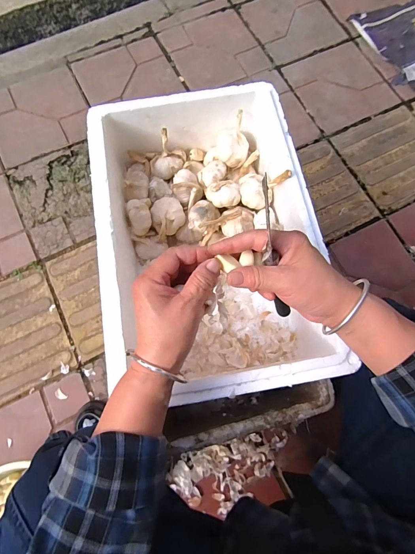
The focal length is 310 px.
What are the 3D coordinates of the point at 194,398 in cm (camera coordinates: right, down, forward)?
(-1.5, 13.7, 34.7)

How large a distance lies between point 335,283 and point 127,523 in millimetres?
257

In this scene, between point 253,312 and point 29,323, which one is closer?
point 253,312

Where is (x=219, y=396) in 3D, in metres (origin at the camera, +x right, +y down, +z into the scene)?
(0.013, 0.135, 0.348)

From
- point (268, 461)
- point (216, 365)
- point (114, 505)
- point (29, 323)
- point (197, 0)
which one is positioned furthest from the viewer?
point (197, 0)

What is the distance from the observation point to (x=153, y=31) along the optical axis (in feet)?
3.452

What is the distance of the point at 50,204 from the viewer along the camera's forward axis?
869 millimetres

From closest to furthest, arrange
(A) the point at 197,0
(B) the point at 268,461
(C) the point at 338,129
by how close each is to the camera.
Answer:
1. (B) the point at 268,461
2. (C) the point at 338,129
3. (A) the point at 197,0

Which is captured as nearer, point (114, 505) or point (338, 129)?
point (114, 505)

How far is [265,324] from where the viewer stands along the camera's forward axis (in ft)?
1.688

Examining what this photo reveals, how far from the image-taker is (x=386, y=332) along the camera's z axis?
27.3cm

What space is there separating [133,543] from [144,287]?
0.199 metres

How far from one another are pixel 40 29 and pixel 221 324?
4.261 ft

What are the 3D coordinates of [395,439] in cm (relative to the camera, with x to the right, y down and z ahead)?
(21.5, 18.6, 35.2)

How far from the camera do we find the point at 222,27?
1.054 metres

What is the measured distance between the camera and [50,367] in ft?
2.497

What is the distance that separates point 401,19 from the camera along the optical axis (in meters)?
1.100

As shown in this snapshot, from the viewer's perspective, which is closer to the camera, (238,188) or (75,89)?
(238,188)

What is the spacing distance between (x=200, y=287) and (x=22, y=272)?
731mm

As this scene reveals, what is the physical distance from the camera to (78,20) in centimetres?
113.9

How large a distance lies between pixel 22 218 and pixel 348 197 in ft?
3.059

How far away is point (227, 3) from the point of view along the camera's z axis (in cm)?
109.7

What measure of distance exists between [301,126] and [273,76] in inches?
8.36
